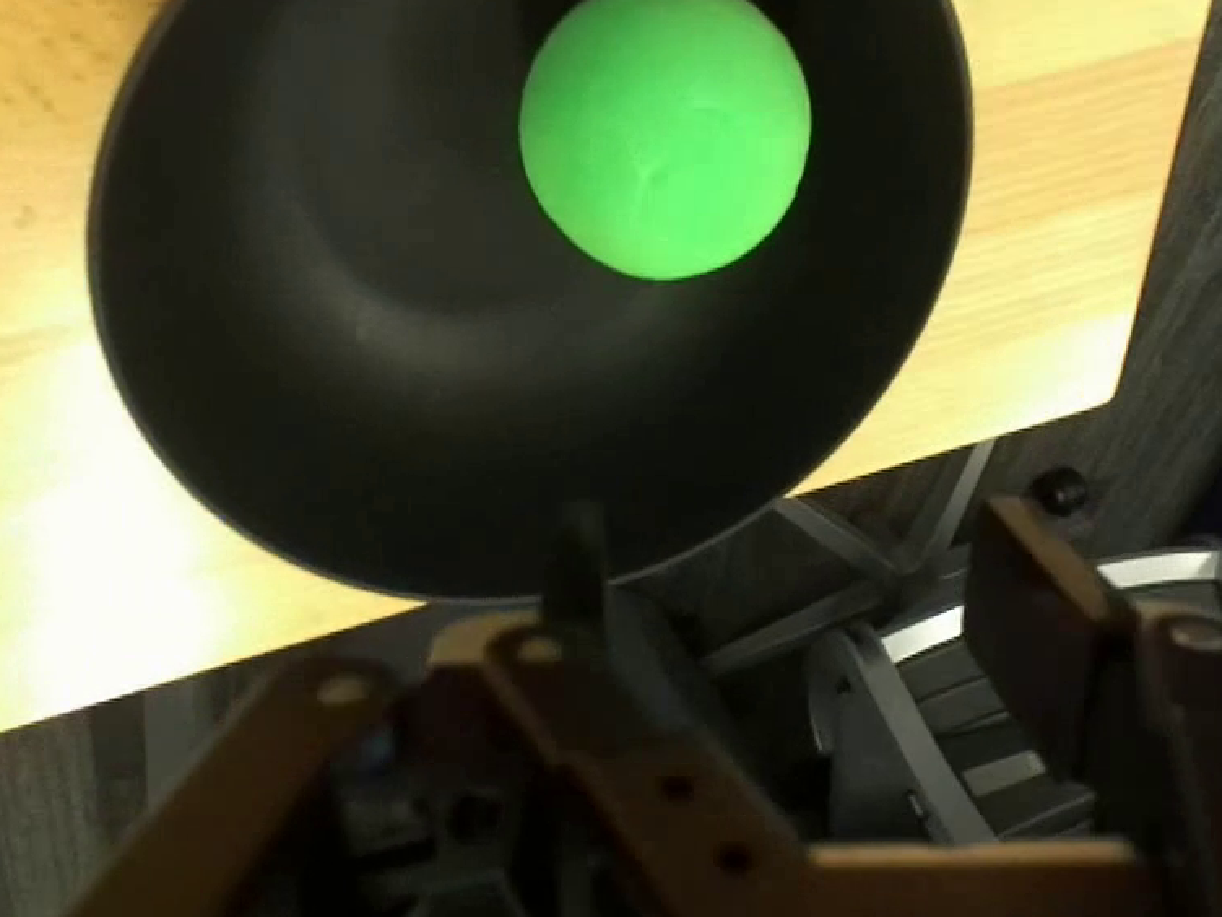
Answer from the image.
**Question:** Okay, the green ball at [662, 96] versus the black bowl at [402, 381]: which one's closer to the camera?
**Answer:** The nearer one is the green ball.

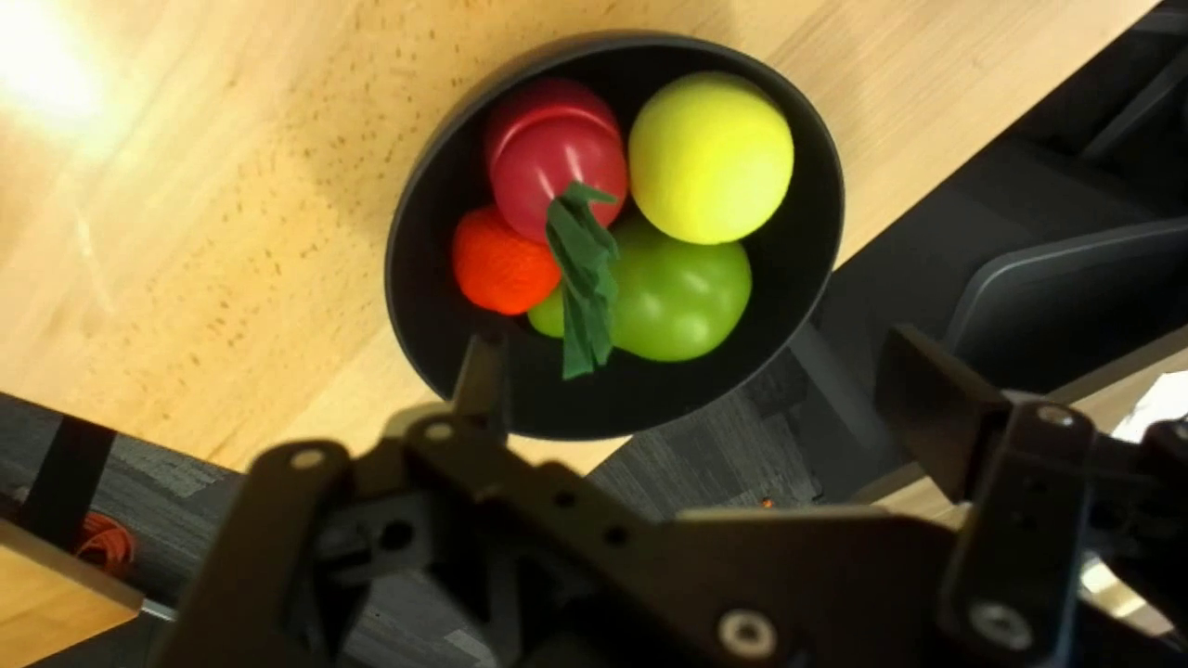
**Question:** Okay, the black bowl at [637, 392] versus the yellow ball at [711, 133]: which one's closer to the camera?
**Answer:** The nearer one is the yellow ball.

